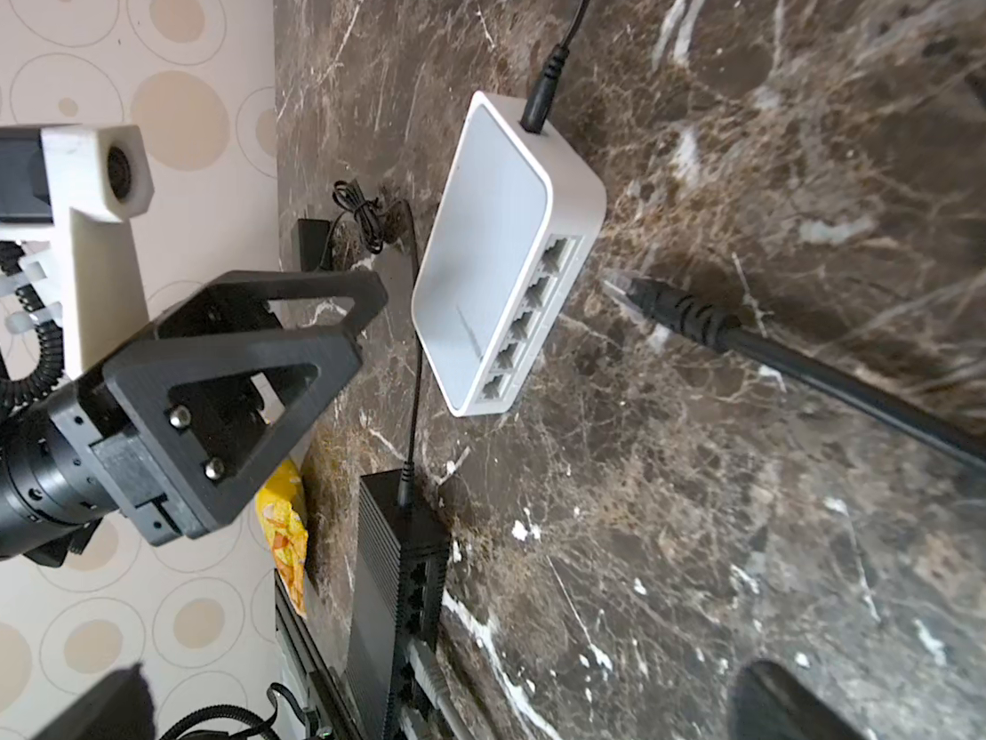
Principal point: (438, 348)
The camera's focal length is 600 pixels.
What are the camera-frame x, y, z coordinates of the black power lead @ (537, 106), in meters? The axes are x right, y down, z forward.
0.030, -0.077, 0.197
